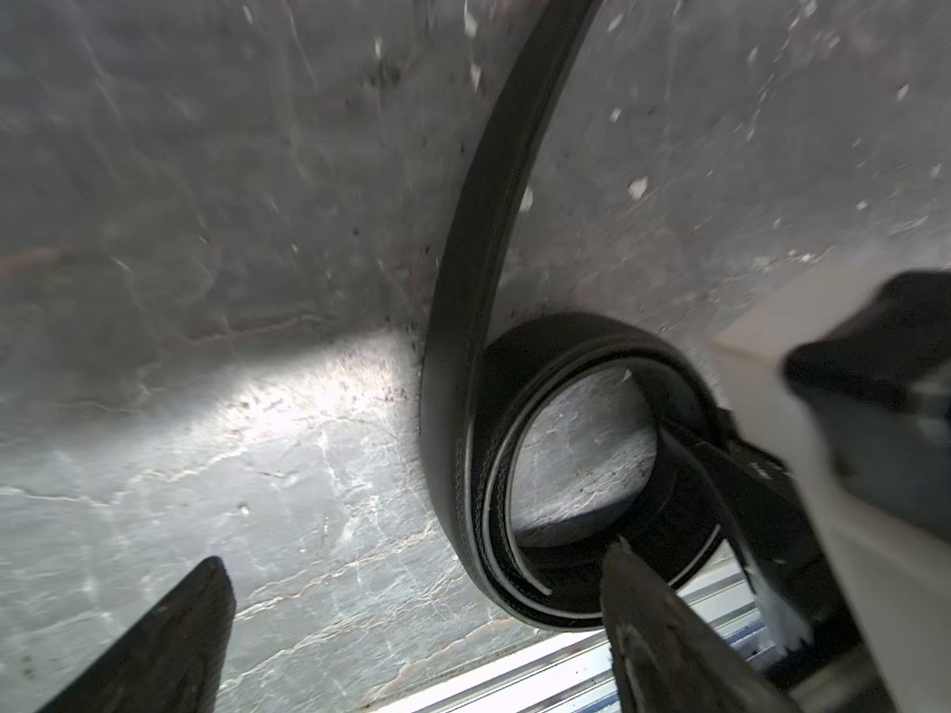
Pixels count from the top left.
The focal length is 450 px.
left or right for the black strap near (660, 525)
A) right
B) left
A) right
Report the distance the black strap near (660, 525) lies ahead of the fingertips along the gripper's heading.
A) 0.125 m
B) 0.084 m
B) 0.084 m
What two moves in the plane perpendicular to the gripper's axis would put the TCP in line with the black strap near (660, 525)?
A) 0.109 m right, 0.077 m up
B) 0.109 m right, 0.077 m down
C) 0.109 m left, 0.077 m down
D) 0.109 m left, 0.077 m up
B) 0.109 m right, 0.077 m down
